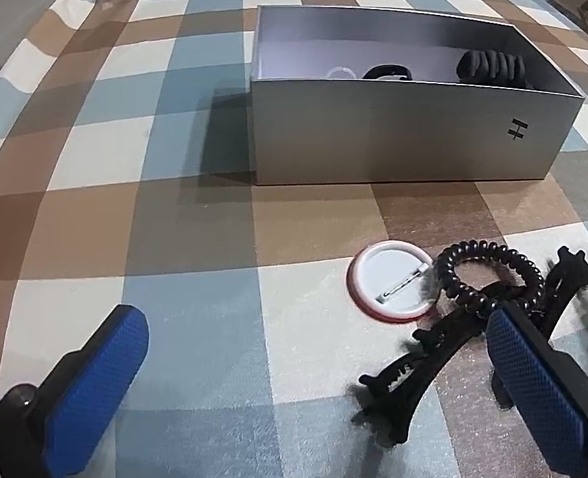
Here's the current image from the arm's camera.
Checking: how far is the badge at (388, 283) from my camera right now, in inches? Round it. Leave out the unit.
7
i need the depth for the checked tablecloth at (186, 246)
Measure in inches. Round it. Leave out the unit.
7
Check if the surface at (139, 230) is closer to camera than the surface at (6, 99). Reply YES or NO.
YES
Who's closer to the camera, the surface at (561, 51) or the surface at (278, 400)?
surface at (278, 400)
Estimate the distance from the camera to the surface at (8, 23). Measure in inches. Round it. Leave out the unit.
11
